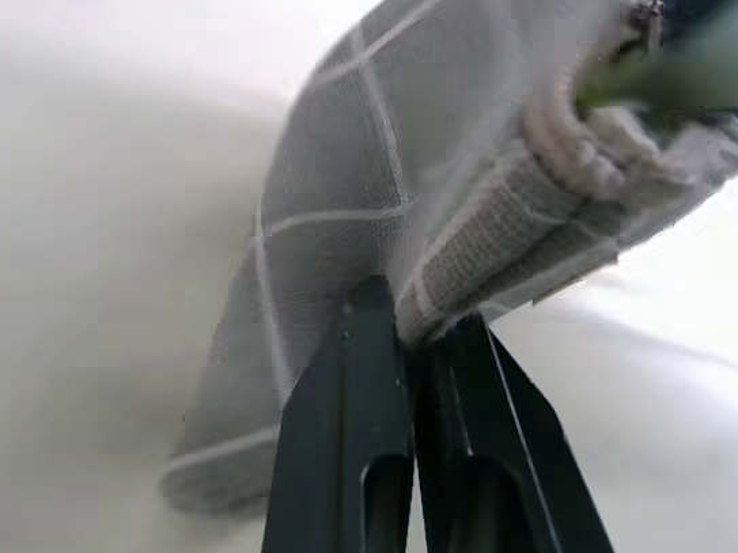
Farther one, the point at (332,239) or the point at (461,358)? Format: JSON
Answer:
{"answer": "point at (332,239)"}
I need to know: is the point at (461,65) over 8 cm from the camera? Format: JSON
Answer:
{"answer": true}
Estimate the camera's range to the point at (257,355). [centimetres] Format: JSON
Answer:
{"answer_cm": 10.6}
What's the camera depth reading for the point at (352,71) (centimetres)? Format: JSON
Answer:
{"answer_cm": 11.3}
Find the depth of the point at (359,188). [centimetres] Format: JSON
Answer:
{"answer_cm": 10.7}
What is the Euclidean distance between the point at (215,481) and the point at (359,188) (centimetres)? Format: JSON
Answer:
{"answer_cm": 6.1}
